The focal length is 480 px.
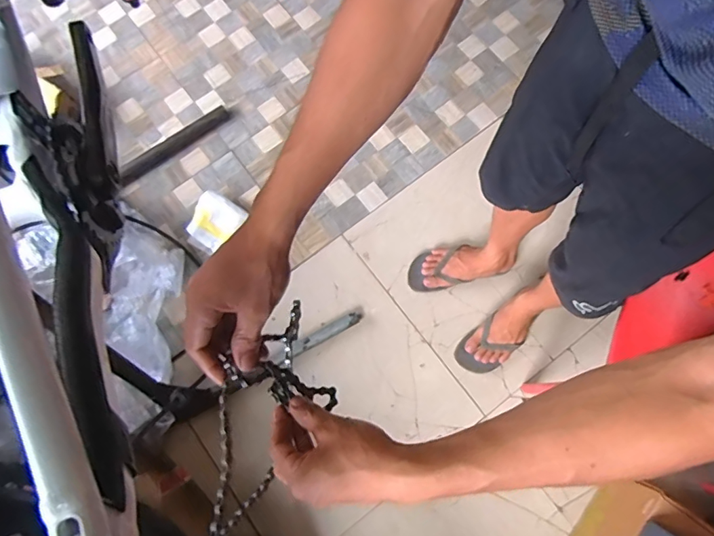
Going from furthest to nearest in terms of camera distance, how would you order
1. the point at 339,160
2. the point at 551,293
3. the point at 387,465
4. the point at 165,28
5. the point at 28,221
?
the point at 165,28, the point at 551,293, the point at 28,221, the point at 339,160, the point at 387,465

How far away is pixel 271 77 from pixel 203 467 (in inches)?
43.49

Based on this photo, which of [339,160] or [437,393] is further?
[437,393]

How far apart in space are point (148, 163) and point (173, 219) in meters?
0.176

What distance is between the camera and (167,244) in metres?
1.289

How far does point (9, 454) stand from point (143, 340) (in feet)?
1.131

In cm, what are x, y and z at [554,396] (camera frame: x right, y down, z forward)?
(15.3, 9.9, 36.0)

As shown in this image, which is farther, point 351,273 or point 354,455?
point 351,273

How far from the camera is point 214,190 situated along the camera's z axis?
4.480ft

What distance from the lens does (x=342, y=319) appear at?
48.22 inches

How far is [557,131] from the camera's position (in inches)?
25.07

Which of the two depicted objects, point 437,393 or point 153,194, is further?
point 153,194

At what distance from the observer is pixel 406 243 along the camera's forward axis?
1.286 metres

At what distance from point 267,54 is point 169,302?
795 millimetres

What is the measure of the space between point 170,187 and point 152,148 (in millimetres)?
119

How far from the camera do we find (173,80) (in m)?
1.467

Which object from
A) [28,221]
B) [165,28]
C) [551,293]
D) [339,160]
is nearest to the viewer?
[339,160]

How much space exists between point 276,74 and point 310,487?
132.1 cm

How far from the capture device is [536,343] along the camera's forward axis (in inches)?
47.31

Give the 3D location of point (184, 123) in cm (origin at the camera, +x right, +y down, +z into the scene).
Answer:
(-49.8, -42.1, 141.2)

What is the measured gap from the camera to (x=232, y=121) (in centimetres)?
140.8

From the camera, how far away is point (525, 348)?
3.938ft

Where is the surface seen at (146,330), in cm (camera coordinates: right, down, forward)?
(-53.4, 16.0, 124.2)
